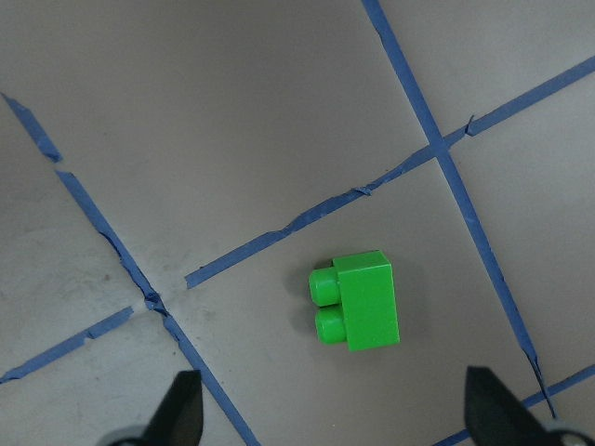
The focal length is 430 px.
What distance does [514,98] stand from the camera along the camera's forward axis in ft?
1.010

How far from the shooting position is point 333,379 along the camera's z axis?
13.93 inches

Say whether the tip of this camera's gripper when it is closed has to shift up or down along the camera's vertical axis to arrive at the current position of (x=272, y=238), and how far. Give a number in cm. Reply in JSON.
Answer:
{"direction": "up", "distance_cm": 4.6}

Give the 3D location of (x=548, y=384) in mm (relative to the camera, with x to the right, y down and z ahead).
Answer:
(213, 138, 369)

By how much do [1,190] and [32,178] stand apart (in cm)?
2.3

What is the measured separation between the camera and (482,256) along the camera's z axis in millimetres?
336

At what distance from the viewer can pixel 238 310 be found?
0.333 metres

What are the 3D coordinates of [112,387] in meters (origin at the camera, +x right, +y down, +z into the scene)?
(-0.148, 0.131, 0.343)

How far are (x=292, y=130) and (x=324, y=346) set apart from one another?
6.72 inches

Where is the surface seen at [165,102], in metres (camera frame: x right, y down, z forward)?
(-0.091, -0.081, 0.292)

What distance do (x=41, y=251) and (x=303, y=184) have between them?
19.5 cm

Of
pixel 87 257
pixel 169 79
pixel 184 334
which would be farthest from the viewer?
pixel 184 334

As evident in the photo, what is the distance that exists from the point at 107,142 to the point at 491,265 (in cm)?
29.8

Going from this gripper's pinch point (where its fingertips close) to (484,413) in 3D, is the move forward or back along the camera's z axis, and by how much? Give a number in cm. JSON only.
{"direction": "back", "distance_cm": 3.1}

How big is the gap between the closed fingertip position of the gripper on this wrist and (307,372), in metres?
0.201

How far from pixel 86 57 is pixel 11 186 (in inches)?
4.11

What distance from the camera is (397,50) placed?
0.295 metres

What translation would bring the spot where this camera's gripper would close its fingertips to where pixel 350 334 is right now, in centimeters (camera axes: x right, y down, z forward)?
(2.5, 2.1, 14.7)

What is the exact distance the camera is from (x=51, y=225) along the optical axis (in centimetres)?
30.7

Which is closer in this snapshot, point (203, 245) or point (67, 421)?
point (203, 245)

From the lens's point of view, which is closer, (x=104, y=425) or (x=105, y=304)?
(x=105, y=304)

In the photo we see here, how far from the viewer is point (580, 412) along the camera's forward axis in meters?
0.376

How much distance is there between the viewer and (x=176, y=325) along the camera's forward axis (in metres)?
0.333

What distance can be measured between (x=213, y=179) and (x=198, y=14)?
108mm

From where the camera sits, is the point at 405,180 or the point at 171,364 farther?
the point at 171,364

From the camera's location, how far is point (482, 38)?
0.973ft

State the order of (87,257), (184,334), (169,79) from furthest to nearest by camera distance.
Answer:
(184,334) > (87,257) > (169,79)
